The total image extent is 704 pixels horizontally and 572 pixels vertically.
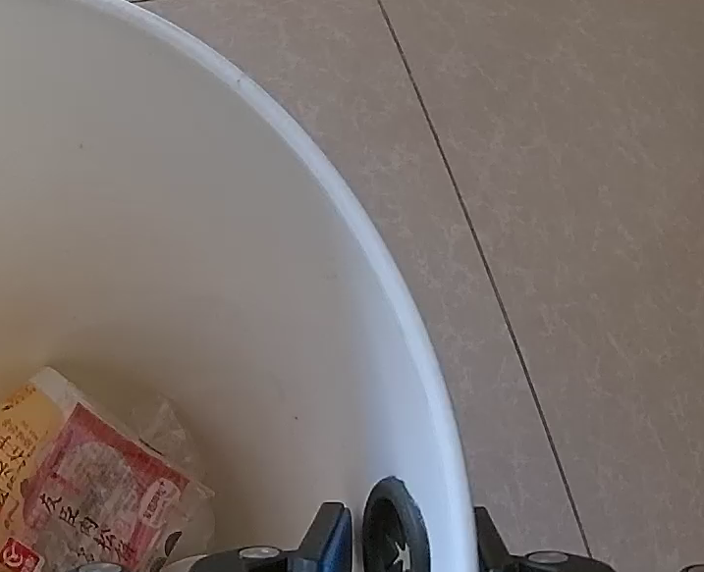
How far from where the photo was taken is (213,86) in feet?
0.487

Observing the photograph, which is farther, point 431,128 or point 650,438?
point 431,128

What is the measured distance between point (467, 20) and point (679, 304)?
27.8 cm

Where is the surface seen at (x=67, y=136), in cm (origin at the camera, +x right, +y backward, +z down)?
(-7.3, -17.8, -3.9)

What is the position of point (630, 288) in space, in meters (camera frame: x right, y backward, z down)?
(0.195, -0.496, 0.000)

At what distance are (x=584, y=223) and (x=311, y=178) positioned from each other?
1.329 feet

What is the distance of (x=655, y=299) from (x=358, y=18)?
0.995ft

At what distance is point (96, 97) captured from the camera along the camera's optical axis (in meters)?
0.166

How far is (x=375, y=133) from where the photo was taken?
1.641ft

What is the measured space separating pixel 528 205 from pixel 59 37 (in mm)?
398

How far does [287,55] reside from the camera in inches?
20.15

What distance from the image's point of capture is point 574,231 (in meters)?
0.505

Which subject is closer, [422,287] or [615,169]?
[422,287]

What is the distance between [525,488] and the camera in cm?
41.8

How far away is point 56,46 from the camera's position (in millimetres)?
156

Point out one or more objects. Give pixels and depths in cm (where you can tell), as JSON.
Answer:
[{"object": "red packet", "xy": [106, 495]}, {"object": "white bin", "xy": [272, 144], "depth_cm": 14.7}, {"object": "black grommet", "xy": [394, 570]}]

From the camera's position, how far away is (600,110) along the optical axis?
0.561 m
